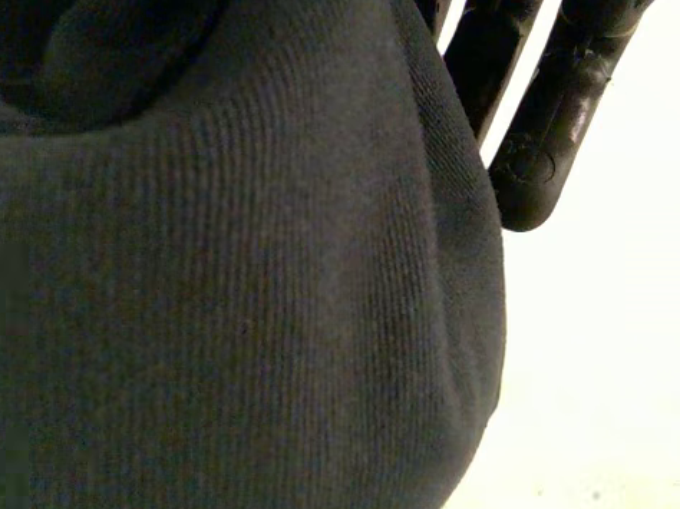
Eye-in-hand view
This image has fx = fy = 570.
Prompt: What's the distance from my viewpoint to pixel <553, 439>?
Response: About 0.521 m

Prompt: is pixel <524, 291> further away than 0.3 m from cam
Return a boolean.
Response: True

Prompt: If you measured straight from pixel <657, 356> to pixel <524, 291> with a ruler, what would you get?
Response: About 0.138 m

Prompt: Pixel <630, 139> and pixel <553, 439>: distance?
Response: About 0.298 m

